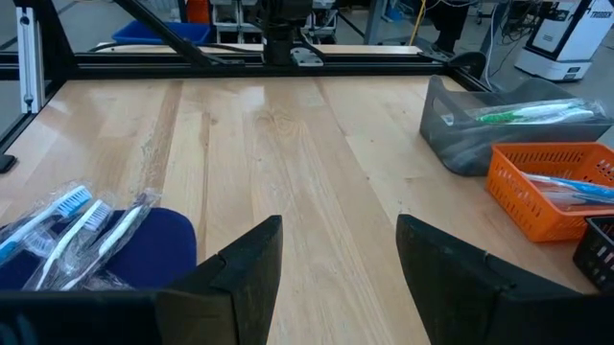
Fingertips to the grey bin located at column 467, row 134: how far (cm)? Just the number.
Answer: 32.4
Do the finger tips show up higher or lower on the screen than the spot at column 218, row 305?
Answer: higher
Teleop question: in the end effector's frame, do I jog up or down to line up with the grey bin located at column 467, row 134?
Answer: down
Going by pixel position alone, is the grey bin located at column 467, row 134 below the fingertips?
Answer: no
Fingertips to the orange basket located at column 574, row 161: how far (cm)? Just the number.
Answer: 42.3
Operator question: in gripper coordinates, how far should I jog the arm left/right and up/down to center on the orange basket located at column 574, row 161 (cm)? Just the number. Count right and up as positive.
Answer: 32.0, -6.4
